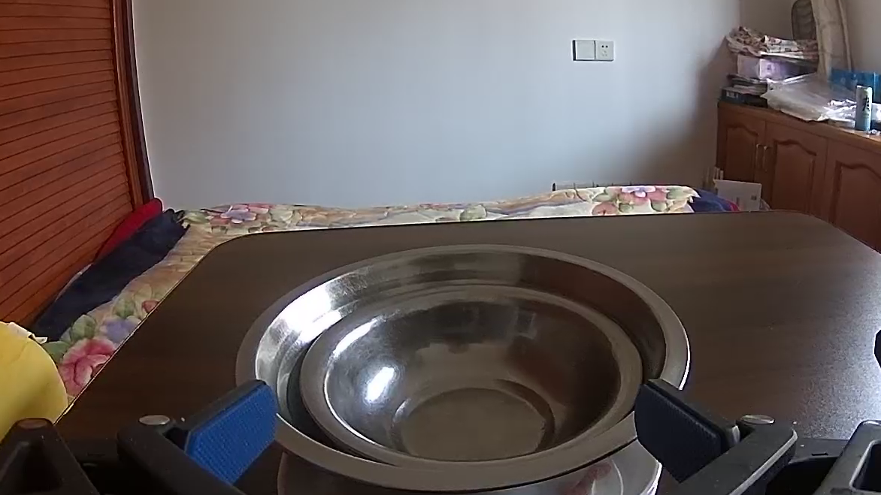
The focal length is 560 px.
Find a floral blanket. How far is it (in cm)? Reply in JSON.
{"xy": [92, 339], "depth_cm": 73.8}
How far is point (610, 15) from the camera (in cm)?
212.3
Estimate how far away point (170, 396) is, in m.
0.307
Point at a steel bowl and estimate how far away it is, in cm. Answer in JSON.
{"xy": [464, 370], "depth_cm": 27.3}
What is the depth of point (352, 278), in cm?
28.1
